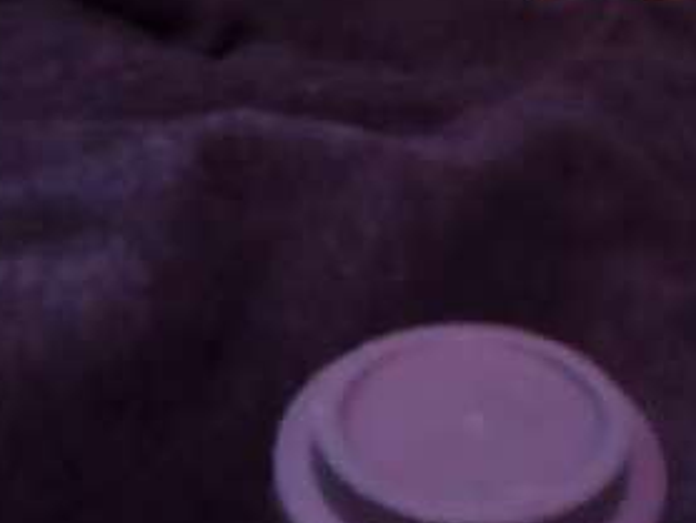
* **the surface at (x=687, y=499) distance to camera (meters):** 0.143
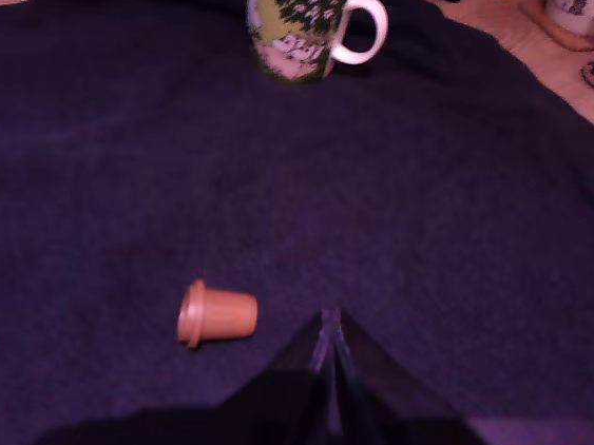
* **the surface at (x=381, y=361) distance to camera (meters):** 0.096
